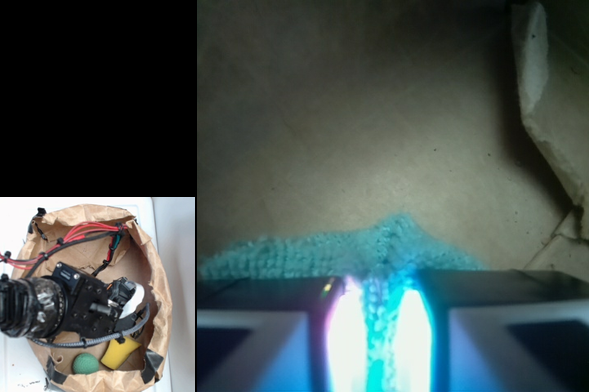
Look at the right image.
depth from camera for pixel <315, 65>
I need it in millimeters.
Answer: 68
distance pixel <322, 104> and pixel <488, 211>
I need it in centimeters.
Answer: 5.1
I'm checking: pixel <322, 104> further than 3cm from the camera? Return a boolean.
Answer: True
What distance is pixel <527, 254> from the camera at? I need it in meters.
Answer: 0.072
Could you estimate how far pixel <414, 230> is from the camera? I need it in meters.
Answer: 0.069
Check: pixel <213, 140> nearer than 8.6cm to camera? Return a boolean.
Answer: True
